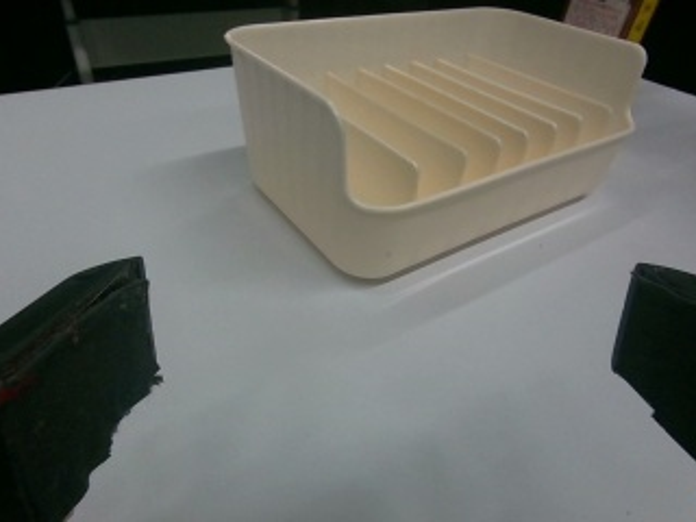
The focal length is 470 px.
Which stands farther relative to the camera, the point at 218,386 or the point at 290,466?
the point at 218,386

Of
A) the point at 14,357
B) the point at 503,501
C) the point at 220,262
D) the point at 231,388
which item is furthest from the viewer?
the point at 220,262

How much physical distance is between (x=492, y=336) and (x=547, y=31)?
233 mm

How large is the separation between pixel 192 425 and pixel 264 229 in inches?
5.08

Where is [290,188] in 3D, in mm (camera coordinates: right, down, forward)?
(-31, -39, 254)

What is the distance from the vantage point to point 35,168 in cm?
31.2

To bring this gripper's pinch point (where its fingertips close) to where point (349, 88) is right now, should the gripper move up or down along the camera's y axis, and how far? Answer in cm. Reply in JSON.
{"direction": "up", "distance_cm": 11.4}

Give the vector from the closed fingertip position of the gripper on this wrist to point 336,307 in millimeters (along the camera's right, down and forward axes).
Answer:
(-14, 16, 120)

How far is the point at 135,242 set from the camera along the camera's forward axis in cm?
26.0

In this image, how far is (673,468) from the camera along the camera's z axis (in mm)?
180

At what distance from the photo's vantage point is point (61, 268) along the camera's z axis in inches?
9.43

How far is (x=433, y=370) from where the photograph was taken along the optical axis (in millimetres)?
207

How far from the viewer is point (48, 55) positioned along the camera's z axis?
1528mm

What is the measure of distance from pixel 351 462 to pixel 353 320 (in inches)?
2.79

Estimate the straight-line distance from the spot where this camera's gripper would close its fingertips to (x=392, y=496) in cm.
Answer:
9.0

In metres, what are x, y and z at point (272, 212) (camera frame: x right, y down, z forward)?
(-0.047, -0.030, 0.292)

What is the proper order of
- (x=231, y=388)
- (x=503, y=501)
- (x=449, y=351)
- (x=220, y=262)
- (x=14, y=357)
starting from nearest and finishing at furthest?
(x=14, y=357) → (x=503, y=501) → (x=231, y=388) → (x=449, y=351) → (x=220, y=262)

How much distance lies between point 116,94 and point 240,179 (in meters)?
0.191

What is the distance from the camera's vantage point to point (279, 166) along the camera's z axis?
256 millimetres

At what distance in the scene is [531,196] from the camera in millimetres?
276

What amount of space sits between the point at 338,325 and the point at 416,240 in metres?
0.057

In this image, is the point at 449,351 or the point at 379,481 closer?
the point at 379,481

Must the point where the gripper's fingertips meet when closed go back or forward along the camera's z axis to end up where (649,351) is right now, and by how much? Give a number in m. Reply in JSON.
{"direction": "back", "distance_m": 0.030}

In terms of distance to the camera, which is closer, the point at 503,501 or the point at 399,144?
the point at 503,501

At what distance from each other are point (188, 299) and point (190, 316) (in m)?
0.012

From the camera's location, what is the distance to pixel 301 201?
250 millimetres

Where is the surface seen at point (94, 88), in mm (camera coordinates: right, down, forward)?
(-233, -159, 427)
